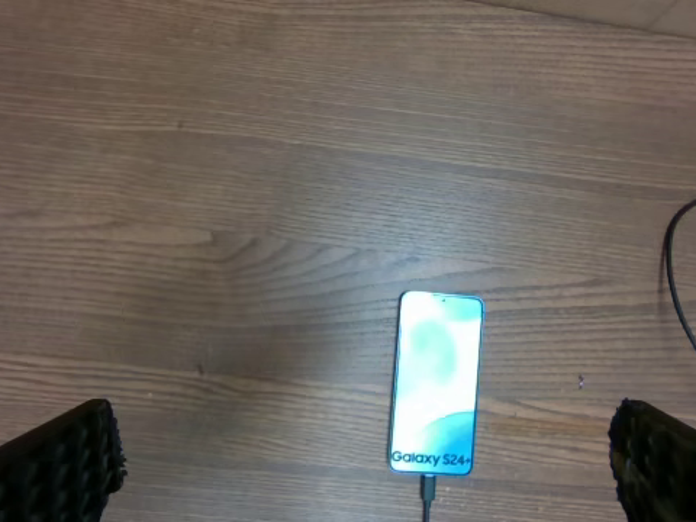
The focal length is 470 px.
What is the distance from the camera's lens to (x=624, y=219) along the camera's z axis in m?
0.451

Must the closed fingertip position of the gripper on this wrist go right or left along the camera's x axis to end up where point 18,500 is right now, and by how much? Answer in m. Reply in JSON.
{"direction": "left", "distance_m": 0.047}

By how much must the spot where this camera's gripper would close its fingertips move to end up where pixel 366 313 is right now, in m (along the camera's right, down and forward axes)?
(0.016, 0.013, 0.328)

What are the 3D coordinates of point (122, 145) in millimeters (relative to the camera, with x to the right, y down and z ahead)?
(-198, -101, 416)

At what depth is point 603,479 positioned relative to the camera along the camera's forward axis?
431 millimetres

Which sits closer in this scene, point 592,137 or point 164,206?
point 164,206

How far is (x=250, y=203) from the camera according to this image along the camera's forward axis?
16.59 inches

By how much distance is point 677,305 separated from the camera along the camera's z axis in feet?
1.436

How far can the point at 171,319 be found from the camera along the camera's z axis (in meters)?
0.408

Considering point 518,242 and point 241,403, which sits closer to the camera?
point 241,403

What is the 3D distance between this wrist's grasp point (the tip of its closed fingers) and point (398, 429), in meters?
0.339

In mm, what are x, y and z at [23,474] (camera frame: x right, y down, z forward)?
(-48, 32, 69)

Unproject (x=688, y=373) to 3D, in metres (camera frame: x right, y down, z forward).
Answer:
(0.328, 0.108, 0.446)

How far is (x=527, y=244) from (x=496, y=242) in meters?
0.030

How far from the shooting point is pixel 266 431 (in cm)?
40.8

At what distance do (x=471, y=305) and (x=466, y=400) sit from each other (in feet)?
0.279

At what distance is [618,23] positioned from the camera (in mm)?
465

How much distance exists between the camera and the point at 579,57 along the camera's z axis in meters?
0.460

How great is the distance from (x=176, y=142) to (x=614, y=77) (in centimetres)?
42.6

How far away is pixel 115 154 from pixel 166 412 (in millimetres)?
228

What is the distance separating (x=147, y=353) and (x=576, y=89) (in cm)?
47.0

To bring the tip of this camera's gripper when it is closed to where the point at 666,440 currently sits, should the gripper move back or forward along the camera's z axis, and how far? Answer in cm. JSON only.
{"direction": "back", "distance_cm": 1.8}

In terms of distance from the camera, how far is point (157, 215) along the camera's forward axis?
41.3cm

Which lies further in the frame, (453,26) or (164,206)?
(453,26)
